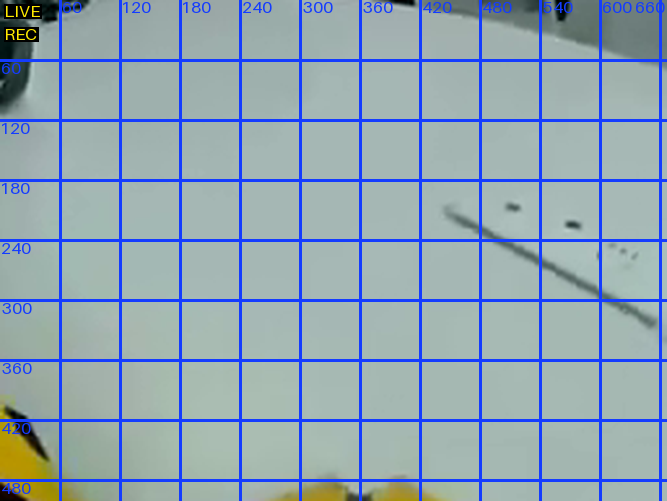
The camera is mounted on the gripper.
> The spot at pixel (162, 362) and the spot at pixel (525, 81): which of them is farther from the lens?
the spot at pixel (525, 81)
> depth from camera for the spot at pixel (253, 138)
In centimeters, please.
37.1 centimetres
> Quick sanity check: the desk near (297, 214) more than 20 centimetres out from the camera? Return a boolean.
true
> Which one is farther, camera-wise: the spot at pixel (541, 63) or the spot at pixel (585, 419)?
the spot at pixel (541, 63)
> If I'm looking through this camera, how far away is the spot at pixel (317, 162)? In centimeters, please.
33.5 centimetres
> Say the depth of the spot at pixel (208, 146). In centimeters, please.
36.0 centimetres
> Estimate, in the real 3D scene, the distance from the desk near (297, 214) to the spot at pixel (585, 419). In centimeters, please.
17.3 centimetres
